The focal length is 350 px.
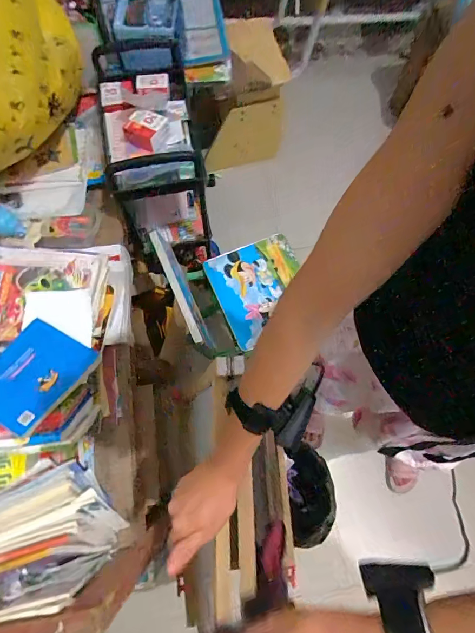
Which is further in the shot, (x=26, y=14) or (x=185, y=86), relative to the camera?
(x=185, y=86)

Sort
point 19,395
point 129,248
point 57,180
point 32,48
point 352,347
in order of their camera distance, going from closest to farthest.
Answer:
point 352,347, point 19,395, point 32,48, point 57,180, point 129,248

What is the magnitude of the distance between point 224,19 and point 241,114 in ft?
1.777

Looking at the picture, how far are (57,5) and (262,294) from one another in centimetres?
91.1

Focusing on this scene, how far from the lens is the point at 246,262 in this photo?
41.58 inches

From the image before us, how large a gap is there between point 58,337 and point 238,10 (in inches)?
65.20

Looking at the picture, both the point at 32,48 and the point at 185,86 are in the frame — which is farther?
the point at 185,86

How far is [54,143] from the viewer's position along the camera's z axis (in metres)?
0.888

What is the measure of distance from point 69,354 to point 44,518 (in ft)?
0.902

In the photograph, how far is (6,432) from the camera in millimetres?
614

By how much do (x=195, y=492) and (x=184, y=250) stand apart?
984mm

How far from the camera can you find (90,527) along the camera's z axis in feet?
1.969

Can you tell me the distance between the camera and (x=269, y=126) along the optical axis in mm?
1540

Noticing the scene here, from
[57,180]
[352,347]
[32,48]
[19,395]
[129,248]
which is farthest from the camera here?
[129,248]

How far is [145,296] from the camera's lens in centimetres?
112.6

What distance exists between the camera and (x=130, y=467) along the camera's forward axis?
2.545ft

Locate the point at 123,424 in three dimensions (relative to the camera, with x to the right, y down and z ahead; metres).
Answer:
(-0.259, 0.245, 0.798)

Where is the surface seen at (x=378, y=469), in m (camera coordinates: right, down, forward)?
(0.473, 0.514, 1.183)

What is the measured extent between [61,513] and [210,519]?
0.968 ft

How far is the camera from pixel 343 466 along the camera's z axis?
120.8 centimetres

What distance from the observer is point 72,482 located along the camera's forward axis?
57.6cm

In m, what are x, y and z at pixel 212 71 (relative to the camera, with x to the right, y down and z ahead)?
(-0.070, -0.700, 1.008)
